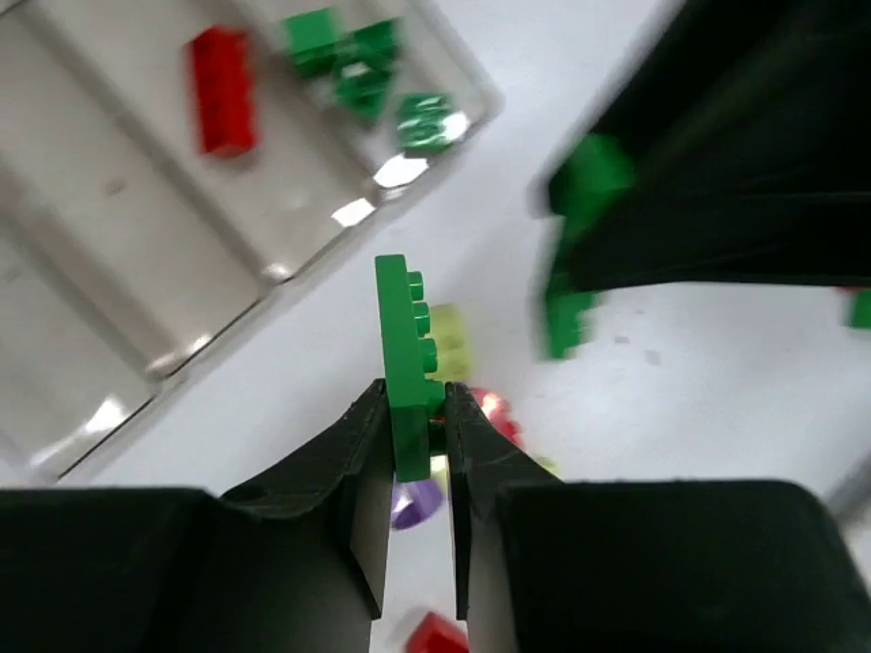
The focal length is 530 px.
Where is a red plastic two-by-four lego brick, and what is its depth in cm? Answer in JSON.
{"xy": [219, 51], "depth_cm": 28.6}
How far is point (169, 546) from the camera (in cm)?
3.3
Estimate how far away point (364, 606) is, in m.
0.09
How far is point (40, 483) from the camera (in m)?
0.33
